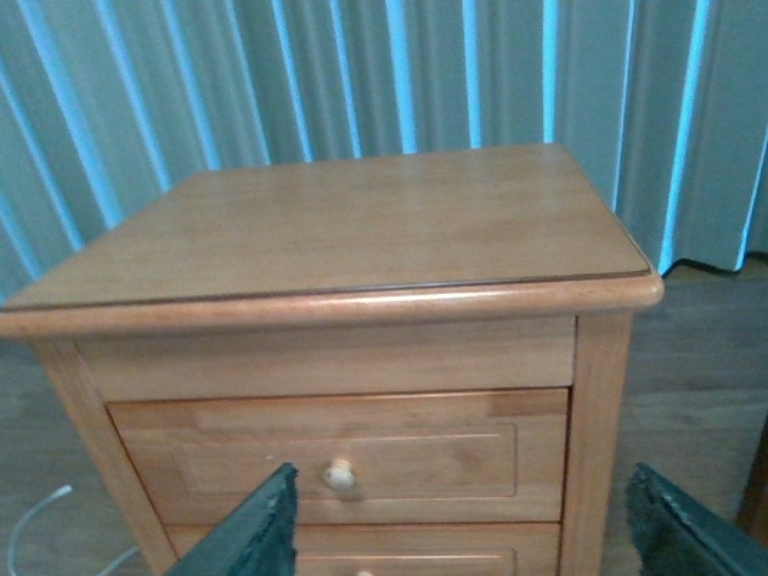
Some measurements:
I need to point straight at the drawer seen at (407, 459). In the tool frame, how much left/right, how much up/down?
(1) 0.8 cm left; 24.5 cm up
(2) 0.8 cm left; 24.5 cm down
(2) 0.8 cm left; 24.5 cm down
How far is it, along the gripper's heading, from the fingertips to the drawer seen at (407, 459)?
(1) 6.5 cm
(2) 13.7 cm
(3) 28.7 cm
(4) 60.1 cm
(3) 28.7 cm
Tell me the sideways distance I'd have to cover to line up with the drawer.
0.8 cm left.
